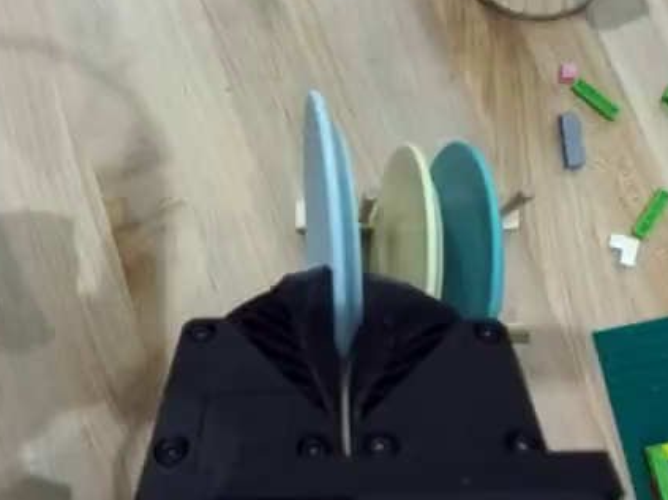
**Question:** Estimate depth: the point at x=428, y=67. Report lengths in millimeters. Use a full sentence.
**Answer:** The point at x=428, y=67 is at a depth of 353 mm.

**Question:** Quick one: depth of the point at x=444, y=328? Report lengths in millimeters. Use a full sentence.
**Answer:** The point at x=444, y=328 appears at a camera distance of 149 mm.

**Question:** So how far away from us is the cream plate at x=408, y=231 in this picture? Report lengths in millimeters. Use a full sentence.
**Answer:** The distance between the lens and the cream plate at x=408, y=231 is 244 mm.

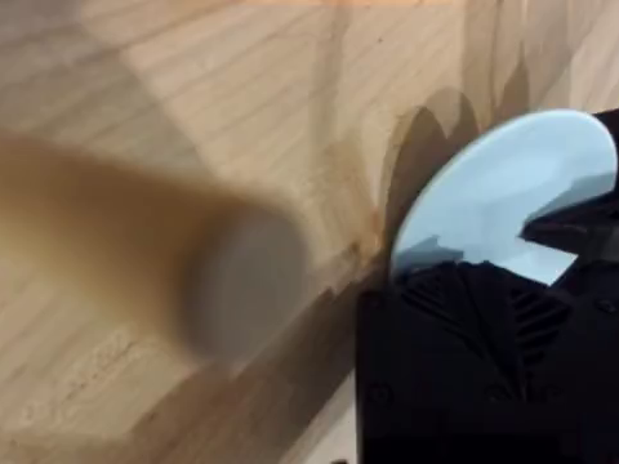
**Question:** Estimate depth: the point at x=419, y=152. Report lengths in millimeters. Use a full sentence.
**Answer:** The point at x=419, y=152 is at a depth of 186 mm.

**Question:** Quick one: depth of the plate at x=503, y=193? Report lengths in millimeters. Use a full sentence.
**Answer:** The plate at x=503, y=193 appears at a camera distance of 178 mm.

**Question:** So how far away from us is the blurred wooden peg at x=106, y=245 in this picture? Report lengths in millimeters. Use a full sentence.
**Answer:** The distance between the lens and the blurred wooden peg at x=106, y=245 is 90 mm.

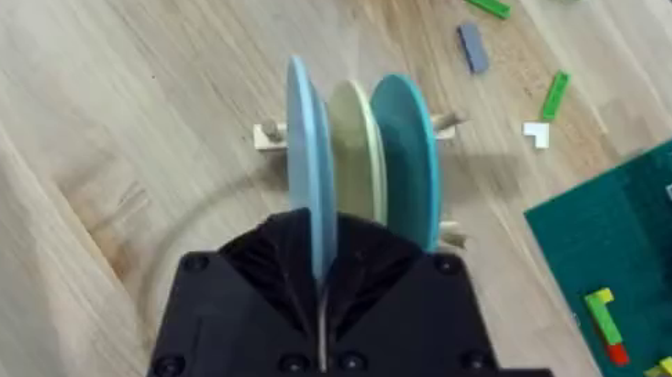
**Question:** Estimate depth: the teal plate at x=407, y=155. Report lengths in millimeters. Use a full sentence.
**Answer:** The teal plate at x=407, y=155 is at a depth of 239 mm.

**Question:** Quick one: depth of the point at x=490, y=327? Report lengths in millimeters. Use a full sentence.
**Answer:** The point at x=490, y=327 appears at a camera distance of 336 mm.

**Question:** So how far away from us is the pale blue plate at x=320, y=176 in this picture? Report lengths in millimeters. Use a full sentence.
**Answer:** The distance between the lens and the pale blue plate at x=320, y=176 is 169 mm.

